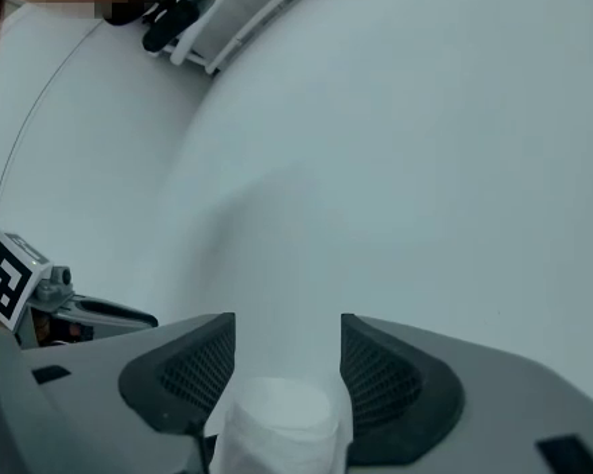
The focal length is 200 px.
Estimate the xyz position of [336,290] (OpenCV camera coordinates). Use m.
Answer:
(0.030, 0.041, 0.153)

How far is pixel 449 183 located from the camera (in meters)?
0.114

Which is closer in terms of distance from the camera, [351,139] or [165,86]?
[351,139]

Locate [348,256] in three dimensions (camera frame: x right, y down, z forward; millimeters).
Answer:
(39, 15, 153)

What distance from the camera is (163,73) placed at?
32.03 inches

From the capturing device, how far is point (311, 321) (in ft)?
0.525

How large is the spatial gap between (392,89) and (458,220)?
138mm

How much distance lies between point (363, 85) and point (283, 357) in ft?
0.929

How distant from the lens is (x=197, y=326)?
0.074 m

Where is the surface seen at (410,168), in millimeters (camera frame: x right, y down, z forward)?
(84, -48, 134)

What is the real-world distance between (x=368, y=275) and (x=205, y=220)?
0.311m

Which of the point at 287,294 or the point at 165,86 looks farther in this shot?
the point at 165,86

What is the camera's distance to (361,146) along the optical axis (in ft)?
0.548

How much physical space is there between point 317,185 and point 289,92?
0.207 meters

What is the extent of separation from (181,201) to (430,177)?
56.0cm

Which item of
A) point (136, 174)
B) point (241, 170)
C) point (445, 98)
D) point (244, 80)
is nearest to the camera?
point (445, 98)

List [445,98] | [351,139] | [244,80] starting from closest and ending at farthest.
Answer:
[445,98], [351,139], [244,80]

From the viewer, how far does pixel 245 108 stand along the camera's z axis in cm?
38.8

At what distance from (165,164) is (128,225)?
1.155 ft

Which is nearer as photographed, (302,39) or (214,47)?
(302,39)

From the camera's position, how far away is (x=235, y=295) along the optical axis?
0.237 m

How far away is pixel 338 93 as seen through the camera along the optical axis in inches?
8.02

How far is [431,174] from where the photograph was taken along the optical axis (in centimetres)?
12.3
